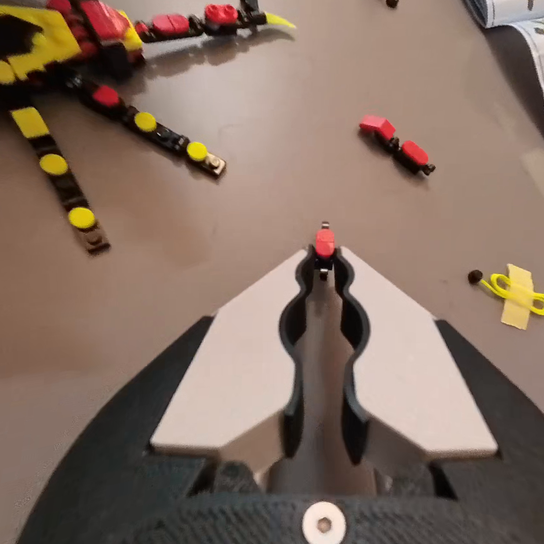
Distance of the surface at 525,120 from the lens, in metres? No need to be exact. About 0.21 metres.
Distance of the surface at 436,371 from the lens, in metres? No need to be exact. About 0.07 metres.
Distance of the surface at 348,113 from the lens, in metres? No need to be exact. About 0.19 metres.
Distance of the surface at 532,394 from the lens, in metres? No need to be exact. About 0.16 metres.
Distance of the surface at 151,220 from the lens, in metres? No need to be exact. About 0.16 metres.
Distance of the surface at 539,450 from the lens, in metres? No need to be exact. About 0.06 metres.
